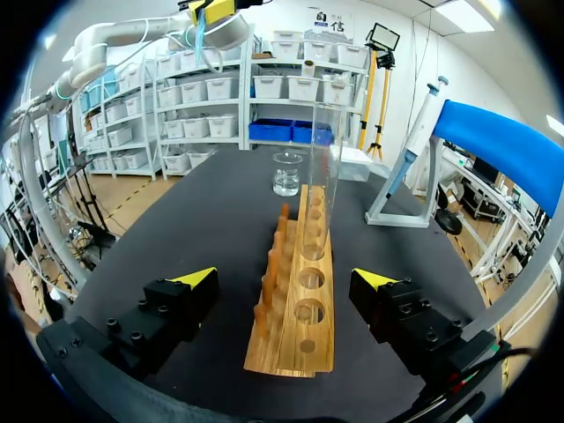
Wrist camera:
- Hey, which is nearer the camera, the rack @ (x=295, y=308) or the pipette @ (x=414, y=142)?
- The rack
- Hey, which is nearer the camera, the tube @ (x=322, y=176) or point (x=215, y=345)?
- The tube @ (x=322, y=176)
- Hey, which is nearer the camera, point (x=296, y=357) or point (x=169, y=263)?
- Point (x=296, y=357)
